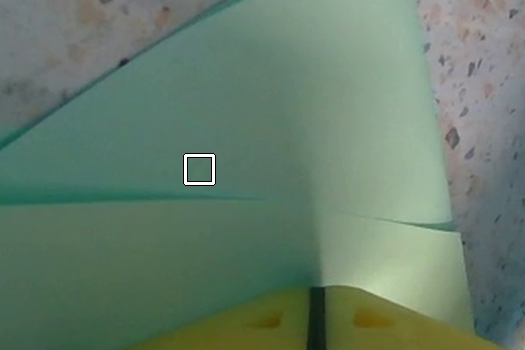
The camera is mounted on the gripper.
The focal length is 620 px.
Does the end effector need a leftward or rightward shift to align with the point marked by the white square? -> left
